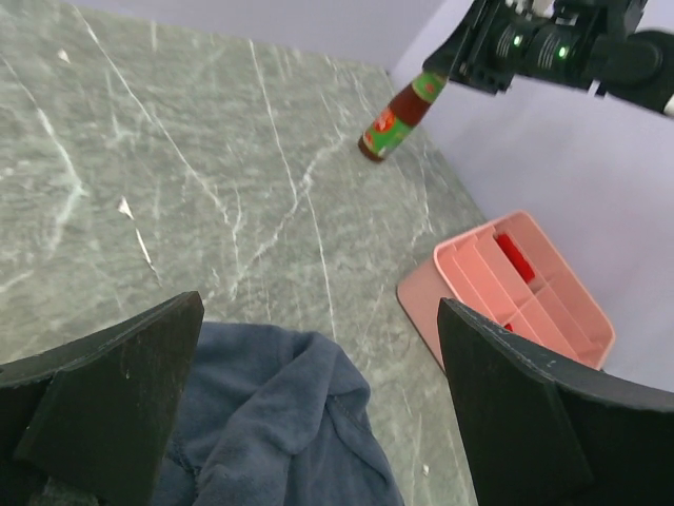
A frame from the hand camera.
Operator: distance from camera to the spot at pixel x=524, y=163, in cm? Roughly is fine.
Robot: Around 72 centimetres.
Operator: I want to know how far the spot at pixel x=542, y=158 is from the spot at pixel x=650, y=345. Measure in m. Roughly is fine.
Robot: Around 0.34 metres.
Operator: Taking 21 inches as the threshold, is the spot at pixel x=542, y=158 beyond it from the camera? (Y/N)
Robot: Y.
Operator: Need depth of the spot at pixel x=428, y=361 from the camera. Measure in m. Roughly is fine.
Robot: Around 0.49 metres.
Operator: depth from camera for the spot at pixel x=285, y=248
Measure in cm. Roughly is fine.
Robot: Around 46 centimetres.
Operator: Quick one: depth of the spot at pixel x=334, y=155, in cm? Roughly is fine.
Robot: Around 60 centimetres.
